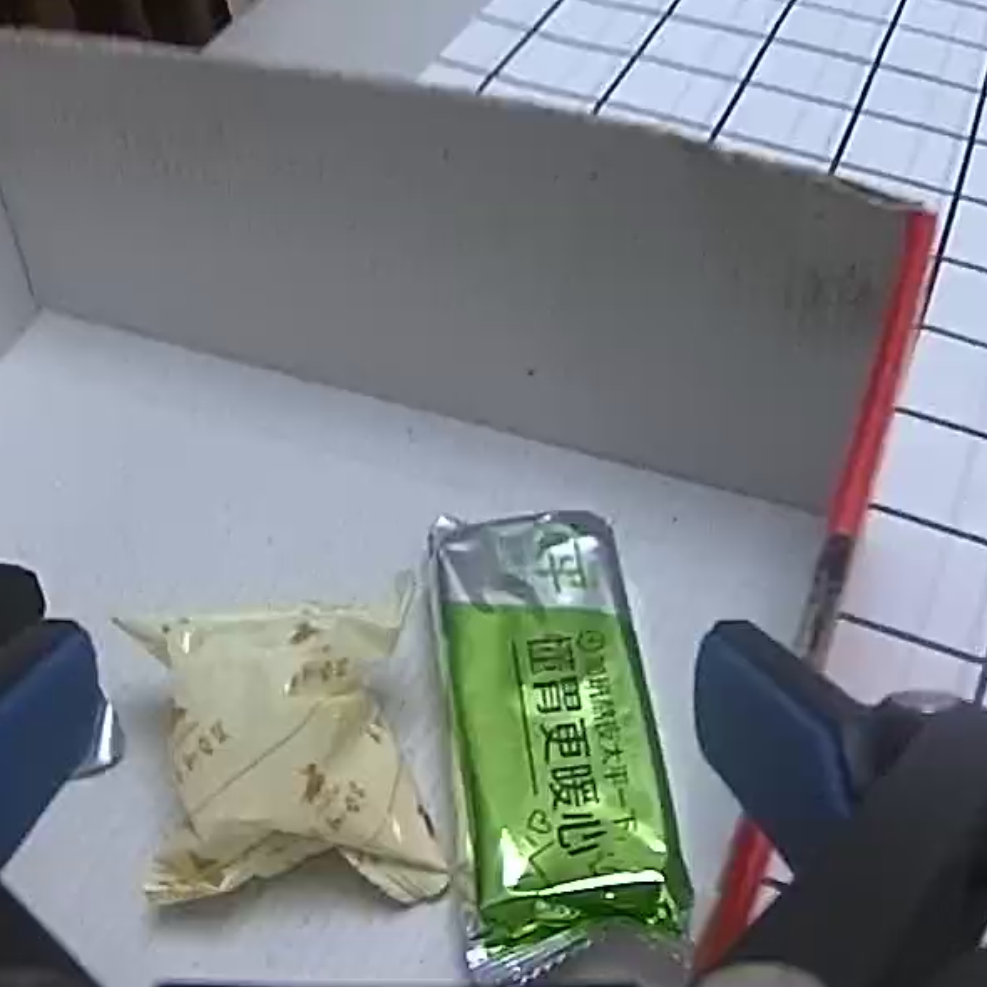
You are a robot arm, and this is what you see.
The estimated width of the green foil bar packet is 4.5 cm.
Along the camera's viewing axis, the green foil bar packet is 25.4 cm out.
